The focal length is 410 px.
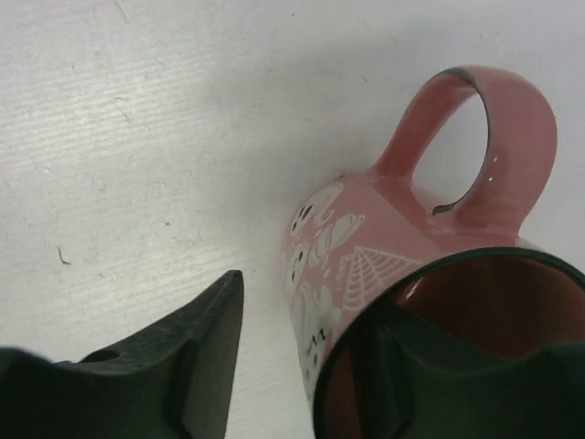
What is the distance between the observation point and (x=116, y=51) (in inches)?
7.15

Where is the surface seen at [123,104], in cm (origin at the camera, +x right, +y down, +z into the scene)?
(-7.6, -5.2, 18.7)

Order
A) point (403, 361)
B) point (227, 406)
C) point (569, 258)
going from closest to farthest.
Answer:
point (403, 361)
point (227, 406)
point (569, 258)

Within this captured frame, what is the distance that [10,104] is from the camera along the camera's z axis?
18.3 cm

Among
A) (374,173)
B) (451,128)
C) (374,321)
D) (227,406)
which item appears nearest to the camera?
(374,321)

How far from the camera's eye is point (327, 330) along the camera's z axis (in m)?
0.103

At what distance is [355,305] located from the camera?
0.100m

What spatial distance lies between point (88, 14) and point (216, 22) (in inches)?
2.10

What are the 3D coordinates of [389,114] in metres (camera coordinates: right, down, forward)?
(0.048, -0.052, 0.202)

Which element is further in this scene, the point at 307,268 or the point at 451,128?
the point at 451,128

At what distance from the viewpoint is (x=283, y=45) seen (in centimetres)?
18.8

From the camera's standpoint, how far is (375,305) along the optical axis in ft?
0.334

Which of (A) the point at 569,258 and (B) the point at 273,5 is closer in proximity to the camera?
(B) the point at 273,5

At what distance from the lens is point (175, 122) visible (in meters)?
0.192

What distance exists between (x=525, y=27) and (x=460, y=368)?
0.650 feet

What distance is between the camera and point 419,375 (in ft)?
0.208

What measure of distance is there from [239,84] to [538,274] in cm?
14.4

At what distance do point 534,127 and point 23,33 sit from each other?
0.646 feet

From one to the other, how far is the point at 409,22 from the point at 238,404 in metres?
0.223

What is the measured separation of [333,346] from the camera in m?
0.097

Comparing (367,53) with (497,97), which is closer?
(497,97)

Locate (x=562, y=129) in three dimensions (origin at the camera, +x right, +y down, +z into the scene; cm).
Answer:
(14.3, -4.8, 21.4)

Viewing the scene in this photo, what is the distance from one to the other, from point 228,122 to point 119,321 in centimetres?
11.9
